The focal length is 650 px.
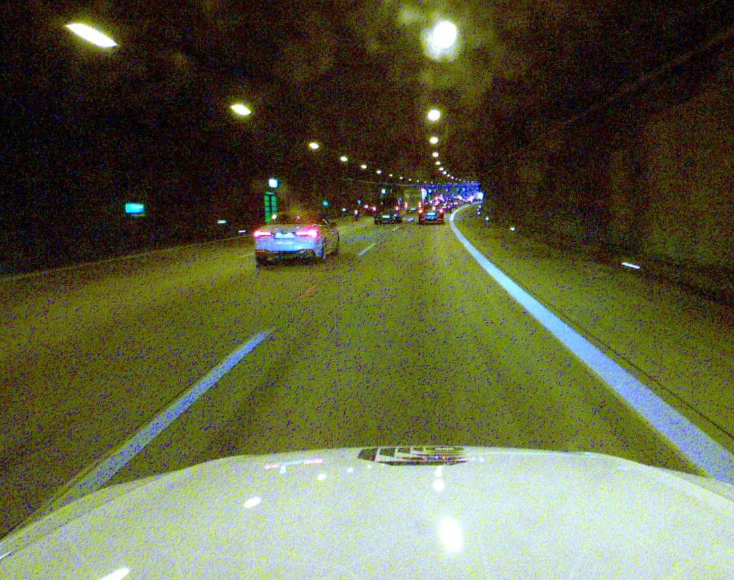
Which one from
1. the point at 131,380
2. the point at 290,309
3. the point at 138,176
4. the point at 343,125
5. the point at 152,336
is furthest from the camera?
the point at 343,125

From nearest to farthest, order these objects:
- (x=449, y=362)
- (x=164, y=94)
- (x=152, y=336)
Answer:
(x=449, y=362), (x=152, y=336), (x=164, y=94)

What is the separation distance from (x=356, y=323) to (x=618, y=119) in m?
11.4

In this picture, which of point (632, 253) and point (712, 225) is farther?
point (632, 253)

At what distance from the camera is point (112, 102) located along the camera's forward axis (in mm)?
19712

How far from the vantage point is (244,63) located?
18177 millimetres

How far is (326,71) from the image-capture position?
64.3 feet

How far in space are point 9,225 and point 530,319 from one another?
578 inches

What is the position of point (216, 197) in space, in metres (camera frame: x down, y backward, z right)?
(-4.83, -33.84, -7.76)

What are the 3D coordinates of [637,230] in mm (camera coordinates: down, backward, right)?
(-1478, -15657, 6714)

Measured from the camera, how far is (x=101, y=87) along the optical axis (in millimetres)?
18081

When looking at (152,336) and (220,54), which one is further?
(220,54)

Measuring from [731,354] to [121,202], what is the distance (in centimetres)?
2153

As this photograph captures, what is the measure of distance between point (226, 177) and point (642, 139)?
82.6 ft

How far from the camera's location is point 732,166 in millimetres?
10469

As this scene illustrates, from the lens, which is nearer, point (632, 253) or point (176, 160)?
point (632, 253)

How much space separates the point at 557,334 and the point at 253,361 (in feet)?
11.4

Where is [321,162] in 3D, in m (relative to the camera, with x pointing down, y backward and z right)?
(-9.88, -49.66, -3.51)

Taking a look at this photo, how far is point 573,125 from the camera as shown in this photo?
2122 cm

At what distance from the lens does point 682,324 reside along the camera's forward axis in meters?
8.03

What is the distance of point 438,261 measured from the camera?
1731 cm

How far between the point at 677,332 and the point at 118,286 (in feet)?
33.0

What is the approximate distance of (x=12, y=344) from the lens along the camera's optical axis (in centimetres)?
756
